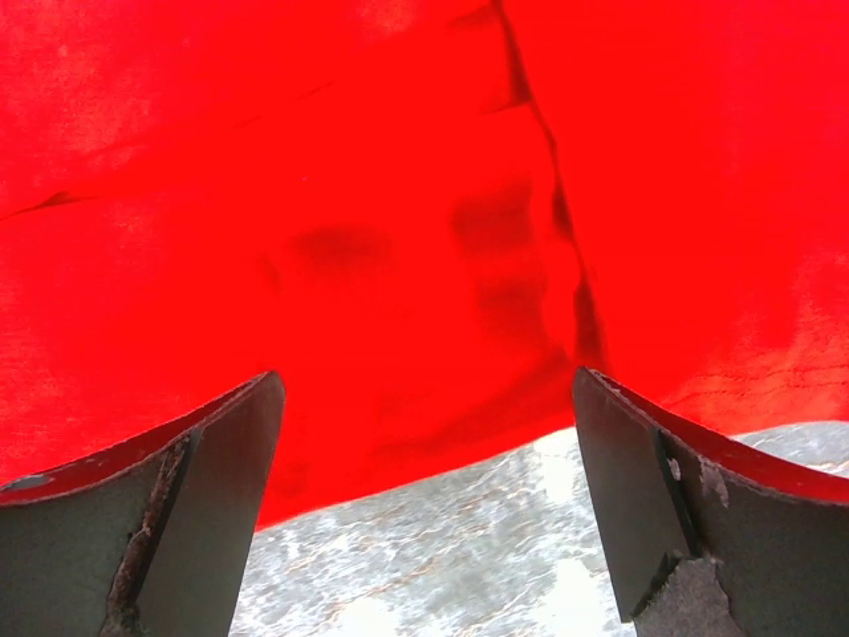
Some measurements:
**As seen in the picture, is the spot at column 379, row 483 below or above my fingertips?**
below

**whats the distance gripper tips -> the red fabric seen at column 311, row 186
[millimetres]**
64

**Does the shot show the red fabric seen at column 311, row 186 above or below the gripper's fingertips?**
above

